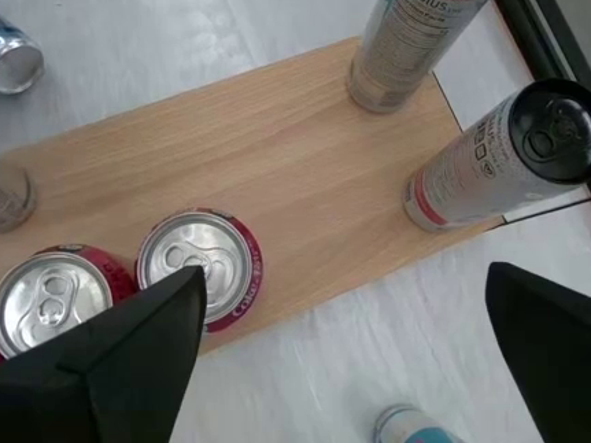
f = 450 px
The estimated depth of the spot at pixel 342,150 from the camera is 36 cm.
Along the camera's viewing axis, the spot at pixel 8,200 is 30 cm out.
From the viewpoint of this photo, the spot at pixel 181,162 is 35 cm away.
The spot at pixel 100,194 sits 34 cm from the camera.
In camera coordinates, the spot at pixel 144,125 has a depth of 35 cm.
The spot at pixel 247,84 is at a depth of 36 cm.
